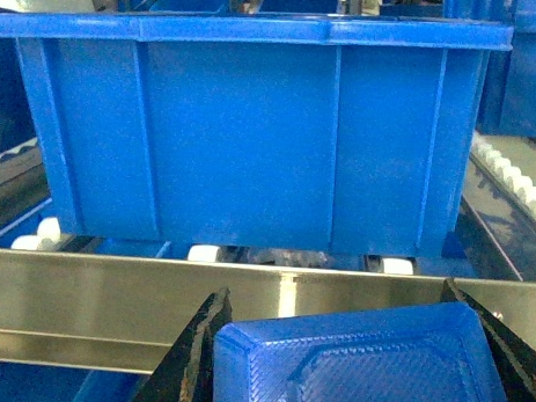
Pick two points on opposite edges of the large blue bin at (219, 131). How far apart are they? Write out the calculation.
Real size ≈ 30.5 cm
Edges: (37, 127), (471, 138)
Size in the image = √((471 − 37)² + (138 − 127)²) = 434 px
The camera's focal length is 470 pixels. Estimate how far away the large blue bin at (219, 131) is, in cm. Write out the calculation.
Distance from the camera = focal length × real size ÷ size in the image = 470 × 30.5 ÷ 434 = 33.0 cm
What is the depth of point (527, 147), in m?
0.740
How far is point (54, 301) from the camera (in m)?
0.318
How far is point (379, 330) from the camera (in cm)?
7.1
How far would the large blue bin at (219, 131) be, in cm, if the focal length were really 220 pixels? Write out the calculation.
Distance from the camera = focal length × real size ÷ size in the image = 220 × 30.5 ÷ 434 = 15.5 cm
